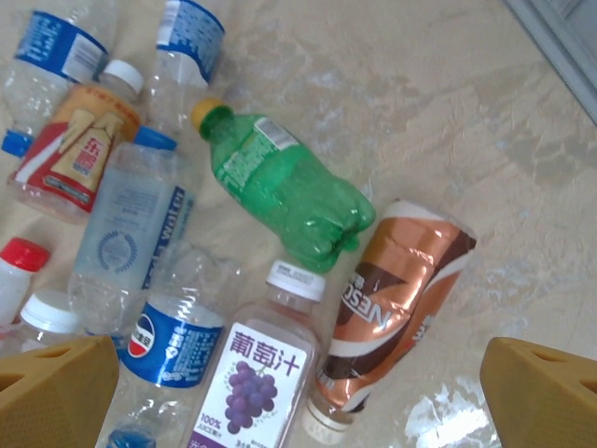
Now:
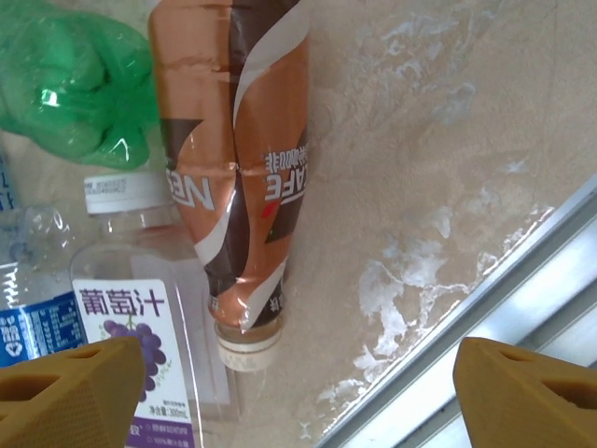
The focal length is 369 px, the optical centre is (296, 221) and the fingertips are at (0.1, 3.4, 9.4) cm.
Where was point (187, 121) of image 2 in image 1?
[392, 276]
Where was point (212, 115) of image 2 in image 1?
[414, 283]
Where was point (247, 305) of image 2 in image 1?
[351, 395]
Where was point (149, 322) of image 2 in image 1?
[276, 377]
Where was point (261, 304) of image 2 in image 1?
[360, 398]
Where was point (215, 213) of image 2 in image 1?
[381, 333]
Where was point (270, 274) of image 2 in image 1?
[375, 382]
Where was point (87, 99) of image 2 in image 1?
[339, 234]
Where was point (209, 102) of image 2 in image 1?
[416, 275]
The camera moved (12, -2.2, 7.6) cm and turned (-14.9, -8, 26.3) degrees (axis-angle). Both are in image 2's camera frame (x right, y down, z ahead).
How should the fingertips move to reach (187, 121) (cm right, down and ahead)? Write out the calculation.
In image 1: (392, 276)
Lens distortion: small
Without the rotation = (392, 276) rotated by (14.9, 8, -26.3) degrees = (443, 119)
Shift in x = 443 - 187 = 256 px
Pixels from centre = 443 - 296 = 147 px
Depth = (focal length · move right - pixels from centre · move ahead) / shift = (369 · 12 - 147 · 7.6) / 256 = (4428 - 1117.2) / 256 = 3310.8 / 256 = 12.9 cm
Right of the camera = (x - centre x) · depth / focal length = (187 - 296) · 12.9 / 369 = -3.8 cm
Down from the camera = (y - centre y) · depth / focal length = (121 - 221) · 12.9 / 369 = -3.5 cm
Offset = (right, down, depth) - fingertips = (-3.8, -3.5, 12.9) - (0.1, 3.4, 9.4) = (-3.9, -6.9, 3.5) cm
Between the fingers? no
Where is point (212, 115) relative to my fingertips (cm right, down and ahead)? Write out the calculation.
In image 1: (414, 283)
Lens distortion: small
Without the rotation = (414, 283) rotated by (14.9, 8, -26.3) degrees = (468, 115)
Shift in x = 468 - 212 = 256 px
Pixels from centre = 468 - 296 = 172 px
Depth = (focal length · move right - pixels from centre · move ahead) / shift = (369 · 12 - 172 · 7.6) / 256 = (4428 - 1307.2) / 256 = 3120.8 / 256 = 12.2 cm
Right of the camera = (x - centre x) · depth / focal length = (212 - 296) · 12.2 / 369 = -2.8 cm
Down from the camera = (y - centre y) · depth / focal length = (115 - 221) · 12.2 / 369 = -3.5 cm
Offset = (right, down, depth) - fingertips = (-2.8, -3.5, 12.2) - (0.1, 3.4, 9.4) = (-2.9, -6.9, 2.8) cm
Between the fingers? no
